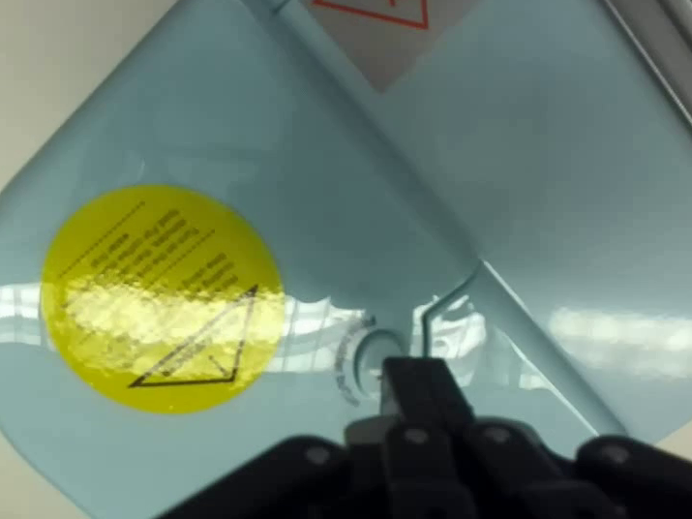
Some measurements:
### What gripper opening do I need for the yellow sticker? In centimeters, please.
6.6

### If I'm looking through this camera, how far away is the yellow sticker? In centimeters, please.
18.8

